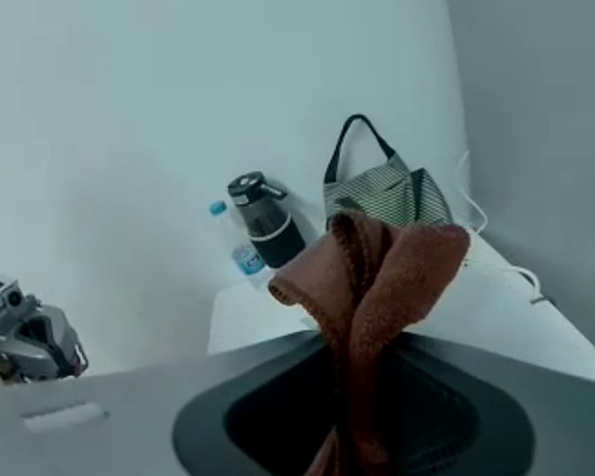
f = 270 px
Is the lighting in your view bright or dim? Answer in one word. Dim
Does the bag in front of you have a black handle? Yes, the bag has a black handle looping up from its top.
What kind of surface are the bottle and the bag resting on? They are on a plain white surface next to a pale wall.
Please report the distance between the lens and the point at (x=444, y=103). Close to 464 millimetres.
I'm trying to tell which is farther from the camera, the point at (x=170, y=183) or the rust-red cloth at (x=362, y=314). That would be the point at (x=170, y=183).
